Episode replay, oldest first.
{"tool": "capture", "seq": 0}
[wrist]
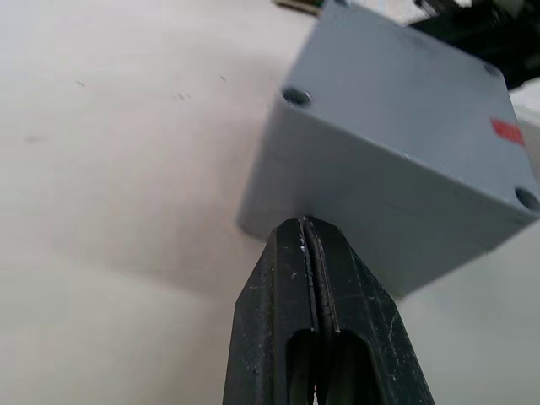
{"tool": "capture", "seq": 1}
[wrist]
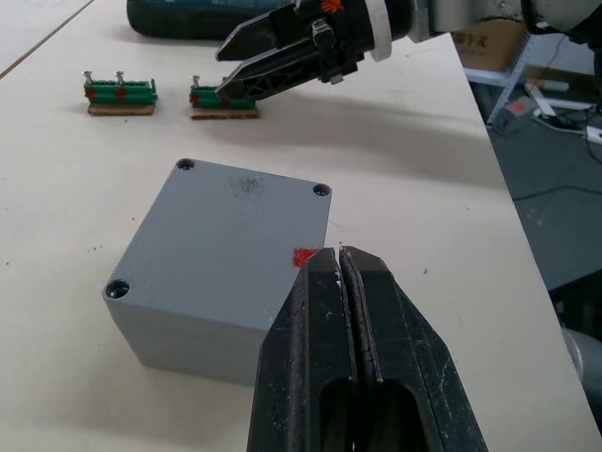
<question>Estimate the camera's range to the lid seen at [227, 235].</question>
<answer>14.7 cm or so.</answer>
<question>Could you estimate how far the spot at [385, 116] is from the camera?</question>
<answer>It's 31.8 cm away.</answer>
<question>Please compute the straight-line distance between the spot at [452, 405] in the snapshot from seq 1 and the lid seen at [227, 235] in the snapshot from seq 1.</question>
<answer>Close to 10.6 cm.</answer>
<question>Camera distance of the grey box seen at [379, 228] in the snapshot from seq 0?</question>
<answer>The grey box seen at [379, 228] in the snapshot from seq 0 sits about 9.2 cm away.</answer>
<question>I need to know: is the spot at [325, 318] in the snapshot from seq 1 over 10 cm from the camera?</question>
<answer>no</answer>
